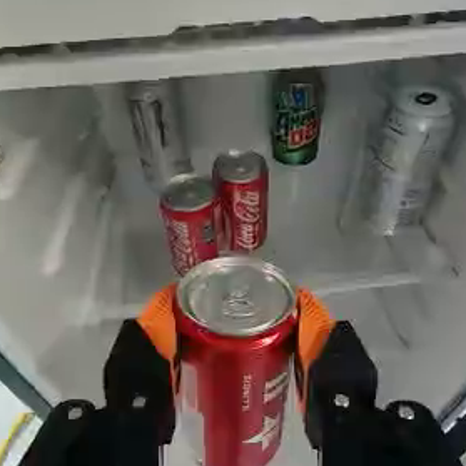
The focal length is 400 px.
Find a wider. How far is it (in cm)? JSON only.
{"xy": [413, 157], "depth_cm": 38.6}
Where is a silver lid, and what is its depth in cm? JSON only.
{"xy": [238, 298], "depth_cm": 17.2}
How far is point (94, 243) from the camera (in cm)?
46.3
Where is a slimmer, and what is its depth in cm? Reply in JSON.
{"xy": [157, 134], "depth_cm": 47.0}
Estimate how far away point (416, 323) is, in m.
0.497
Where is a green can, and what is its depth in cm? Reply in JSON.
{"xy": [296, 119], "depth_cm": 51.0}
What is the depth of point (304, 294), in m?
0.188
